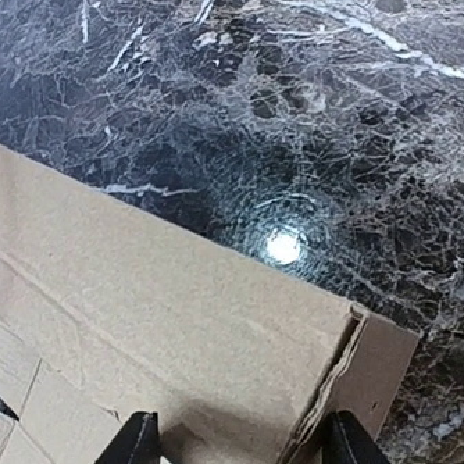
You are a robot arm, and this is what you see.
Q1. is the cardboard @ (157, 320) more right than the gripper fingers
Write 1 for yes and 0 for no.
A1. 0

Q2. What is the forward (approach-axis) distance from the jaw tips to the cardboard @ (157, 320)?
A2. Close to 23 mm.

